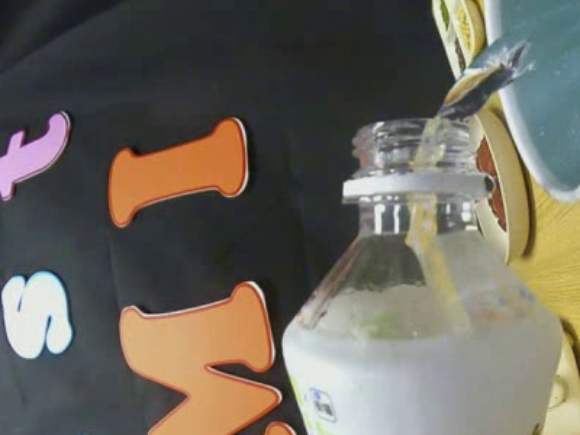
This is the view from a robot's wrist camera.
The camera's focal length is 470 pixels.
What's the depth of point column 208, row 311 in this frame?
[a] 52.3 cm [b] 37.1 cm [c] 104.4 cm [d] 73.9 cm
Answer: [d] 73.9 cm
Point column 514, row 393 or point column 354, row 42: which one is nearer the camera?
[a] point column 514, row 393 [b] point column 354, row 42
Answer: [a] point column 514, row 393
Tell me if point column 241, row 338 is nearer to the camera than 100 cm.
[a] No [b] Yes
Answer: [b] Yes
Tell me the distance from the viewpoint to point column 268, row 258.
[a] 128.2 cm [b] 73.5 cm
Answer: [b] 73.5 cm
